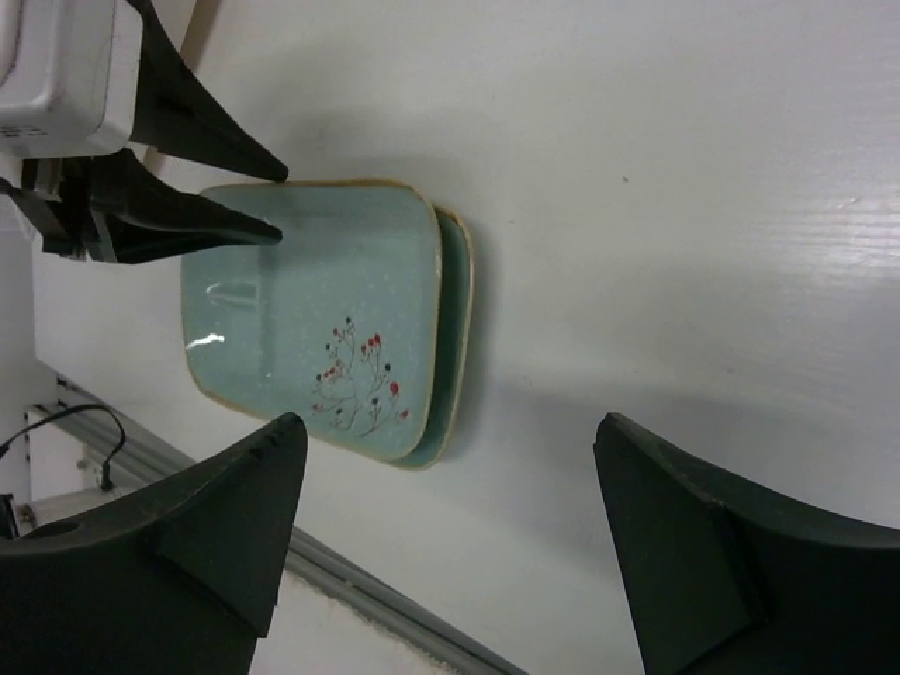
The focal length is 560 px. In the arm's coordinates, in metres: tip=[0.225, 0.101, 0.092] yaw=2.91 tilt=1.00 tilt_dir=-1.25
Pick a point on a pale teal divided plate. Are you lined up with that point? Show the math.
Pale teal divided plate: at (314, 324)
Where the gripper would land if lowered vertically: (610, 386)
Gap right in the picture ~ -0.163 m
Gap up in the picture ~ 0.026 m
Picture right, in the arm's axes = (cos(yaw), sin(yaw)) = (cos(2.91), sin(2.91)) = (-0.973, 0.230)
Picture up, in the arm's axes = (-sin(yaw), cos(yaw)) = (-0.230, -0.973)
Move = gap right * picture right + gap up * picture up = -0.163 * (-0.973, 0.230) + 0.026 * (-0.230, -0.973) = (0.153, -0.063) m
New position = tip + move = (0.225, 0.101) + (0.153, -0.063) = (0.378, 0.038) m
Length of the move = sqrt(0.153**2 + (-0.063)**2) = 0.165 m
Lined up (within 0.02 m)? 0.165 >= 0.02, so no
